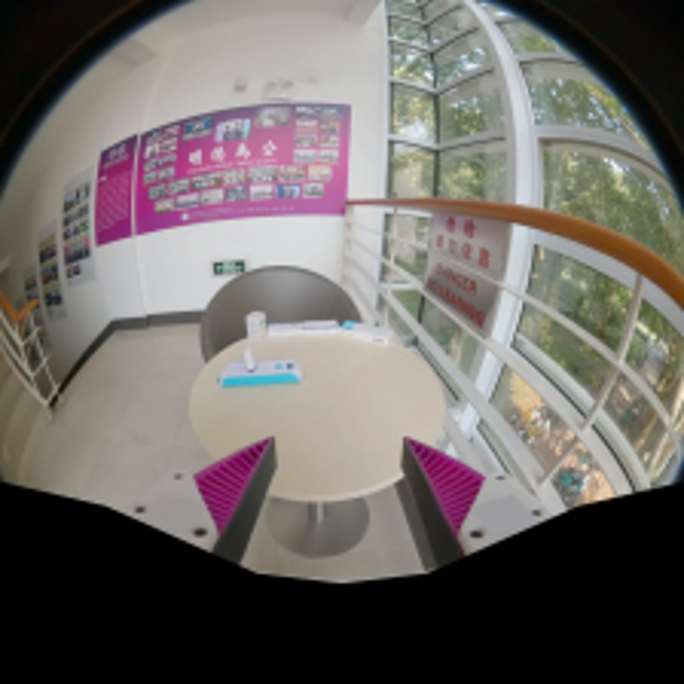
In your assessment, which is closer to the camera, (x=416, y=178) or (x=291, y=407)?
(x=291, y=407)

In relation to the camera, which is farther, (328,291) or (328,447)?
(328,291)

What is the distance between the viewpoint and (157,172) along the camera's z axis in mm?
1697

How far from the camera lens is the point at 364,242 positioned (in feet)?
8.229

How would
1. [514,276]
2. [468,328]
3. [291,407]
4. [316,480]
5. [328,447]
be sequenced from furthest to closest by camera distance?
[514,276] → [468,328] → [291,407] → [328,447] → [316,480]

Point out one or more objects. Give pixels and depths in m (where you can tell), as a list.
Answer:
- grey chair [282,309]: 1.400 m
- railing [25,331]
- round white table [337,429]: 0.487 m
- curved wooden handrail [520,221]: 0.413 m

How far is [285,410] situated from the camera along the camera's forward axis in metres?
0.523

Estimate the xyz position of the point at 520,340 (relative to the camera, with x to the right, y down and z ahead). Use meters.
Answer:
(1.257, -0.004, 1.583)

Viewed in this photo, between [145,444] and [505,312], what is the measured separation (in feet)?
7.981

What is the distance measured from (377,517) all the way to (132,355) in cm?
247.0

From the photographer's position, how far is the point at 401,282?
284.6 cm

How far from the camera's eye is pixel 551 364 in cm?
131.4

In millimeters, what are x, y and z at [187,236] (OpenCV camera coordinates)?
(-1518, -1025, 2158)

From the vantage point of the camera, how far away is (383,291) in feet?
4.839

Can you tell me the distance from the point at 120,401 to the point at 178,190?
1951 millimetres

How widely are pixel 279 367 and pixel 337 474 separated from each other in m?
0.292

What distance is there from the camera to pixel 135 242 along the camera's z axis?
1.999 metres

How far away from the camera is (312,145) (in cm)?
195.0
